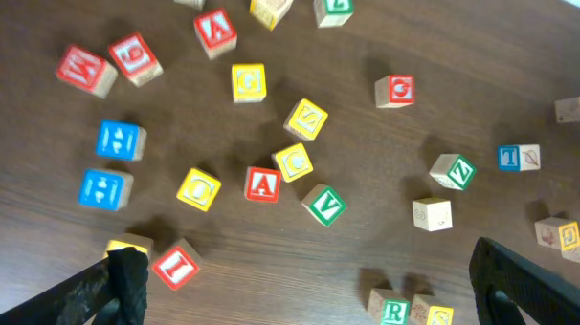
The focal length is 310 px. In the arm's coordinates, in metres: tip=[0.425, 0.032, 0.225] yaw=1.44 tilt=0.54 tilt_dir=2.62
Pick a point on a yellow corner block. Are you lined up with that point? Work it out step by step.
Yellow corner block: pixel (199, 187)
Going straight down, the gripper lands at: (248, 197)
Offset right in the image ≈ -0.045 m
Offset up in the image ≈ 0.009 m
Image right, in the arm's axes = (cos(yaw), sin(yaw)) = (cos(1.44), sin(1.44)) = (0.130, 0.991)
Image up, in the arm's axes = (-sin(yaw), cos(yaw)) = (-0.991, 0.130)
Move = offset right × image right + offset up × image up = -0.045 × (0.130, 0.991) + 0.009 × (-0.991, 0.130) = (-0.015, -0.043) m
New position = tip + move = (0.425, 0.032) + (-0.015, -0.043) = (0.410, -0.011) m
Distance to move = √((-0.015)² + (-0.043)²) = 0.046 m
Lined up (within 0.02 m)? 0.046 ≥ 0.02, so no
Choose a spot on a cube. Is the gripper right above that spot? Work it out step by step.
Cube: pixel (108, 184)
Going straight down, the gripper lands at: (248, 197)
Offset right in the image ≈ -0.121 m
Offset up in the image ≈ 0.011 m
Image right, in the arm's axes = (cos(yaw), sin(yaw)) = (cos(1.44), sin(1.44)) = (0.130, 0.991)
Image up, in the arm's axes = (-sin(yaw), cos(yaw)) = (-0.991, 0.130)
Move = offset right × image right + offset up × image up = -0.121 × (0.130, 0.991) + 0.011 × (-0.991, 0.130) = (-0.027, -0.118) m
New position = tip + move = (0.425, 0.032) + (-0.027, -0.118) = (0.398, -0.086) m
Distance to move = √((-0.027)² + (-0.118)²) = 0.121 m
Lined up (within 0.02 m)? 0.121 ≥ 0.02, so no
